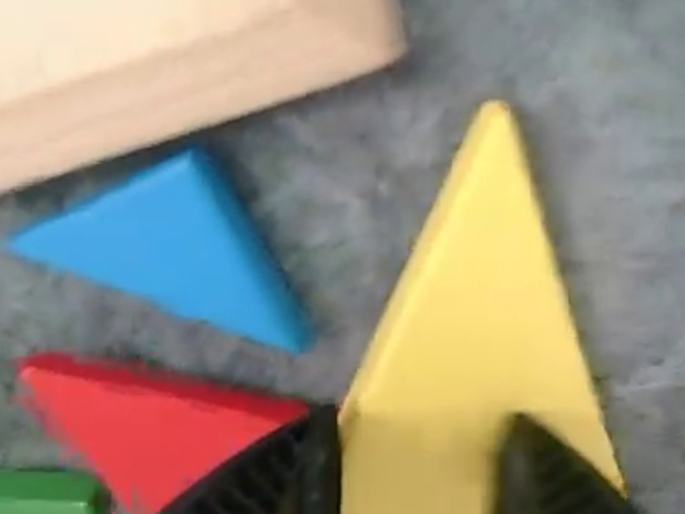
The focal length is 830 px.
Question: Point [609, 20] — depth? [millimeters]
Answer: Somewhere near 100 millimeters.

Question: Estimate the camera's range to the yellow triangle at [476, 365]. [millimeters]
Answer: The depth is 118 millimeters.

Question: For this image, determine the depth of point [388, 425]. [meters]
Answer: Its depth is about 0.124 meters.

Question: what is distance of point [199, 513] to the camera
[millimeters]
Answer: 101 millimeters.

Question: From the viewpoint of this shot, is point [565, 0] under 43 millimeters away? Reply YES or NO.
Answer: NO

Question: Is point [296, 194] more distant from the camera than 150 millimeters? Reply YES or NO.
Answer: NO

